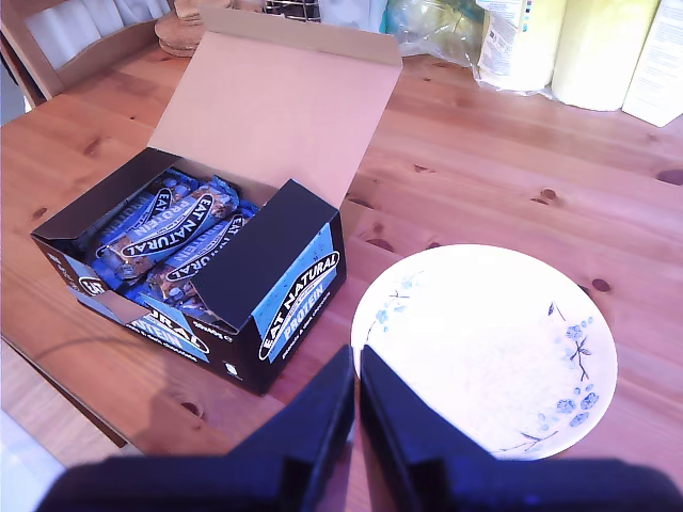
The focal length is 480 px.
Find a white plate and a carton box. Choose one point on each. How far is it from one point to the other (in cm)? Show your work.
White plate: pixel (492, 335), depth ≈ 40.1 cm
Carton box: pixel (275, 107), depth ≈ 45.5 cm
Offset in the image plane ≈ 27.9 cm
Depth offset = 45.5 - 40.1 = 5.4 cm
Straight-line distance = √(offset in the image plane² + depth offset²) = √(27.9² + 5.4²) = 28.4 cm
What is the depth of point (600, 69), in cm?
59.5
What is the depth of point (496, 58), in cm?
65.2
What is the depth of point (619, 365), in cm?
38.2
